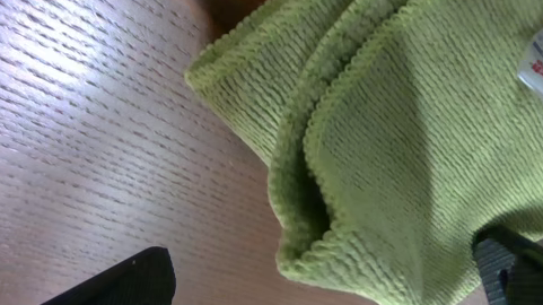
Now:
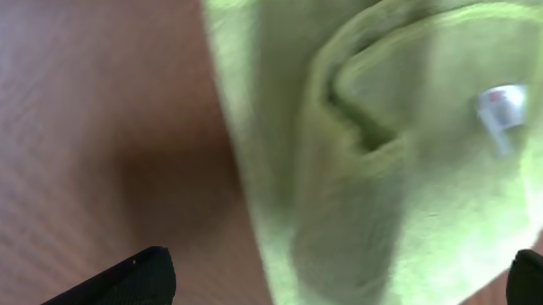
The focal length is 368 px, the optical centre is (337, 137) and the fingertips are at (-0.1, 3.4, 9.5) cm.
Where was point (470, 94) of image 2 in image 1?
[505, 56]
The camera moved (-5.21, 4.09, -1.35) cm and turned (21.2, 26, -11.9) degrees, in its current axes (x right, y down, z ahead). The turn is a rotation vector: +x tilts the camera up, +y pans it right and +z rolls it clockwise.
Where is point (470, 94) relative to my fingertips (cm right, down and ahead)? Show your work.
Same point in image 1: (505, 56)
Lens distortion: small
Without the rotation = (505, 56) rotated by (-21.2, -26, 11.9) degrees = (325, 213)
Disparity in x = 325 - 470 = -145 px
Pixels from centre = 325 - 337 = -12 px
Depth = (focal length × move right - pixels from centre × move ahead) / disparity = (368 × (-5.21) - (-12) × (-1.35)) / (-145) = (-1917.28 - 16.2) / (-145) = -1933.48 / (-145) = 13.3 cm
Right of the camera = (x - centre x) × depth / focal length = (470 - 337) × 13.3 / 368 = 4.8 cm
Down from the camera = (y - centre y) × depth / focal length = (94 - 137) × 13.3 / 368 = -1.6 cm
From the fingertips = (right, down, depth) - fingertips = (4.8, -1.6, 13.3) - (-0.1, 3.4, 9.5) = (4.9, -5.0, 3.8) cm
Between the fingers? no
